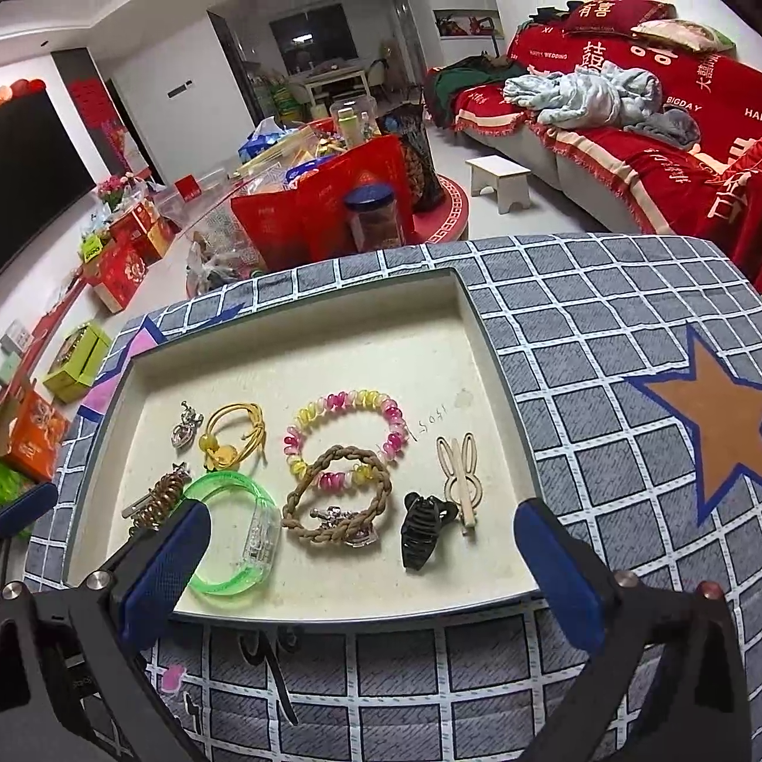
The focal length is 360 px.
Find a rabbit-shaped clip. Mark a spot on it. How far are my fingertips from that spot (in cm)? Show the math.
Where the fingertips would meet: at (363, 500), depth ≈ 12.9 cm
Rabbit-shaped clip: at (459, 461), depth ≈ 18.6 cm
Forward = object depth - fingertip depth = 18.6 - 12.9 = 5.7 cm
Right of the fingertips ≈ 5.2 cm
Down from the fingertips ≈ -0.4 cm
Total distance = √(forward² + right² + down²) = √(5.7² + 5.2² + (-0.4)²) = 7.7 cm
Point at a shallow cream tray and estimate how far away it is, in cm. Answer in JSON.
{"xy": [407, 337], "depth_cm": 25.1}
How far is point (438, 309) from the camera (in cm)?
25.2
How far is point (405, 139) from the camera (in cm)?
63.2
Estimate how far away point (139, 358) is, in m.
0.283
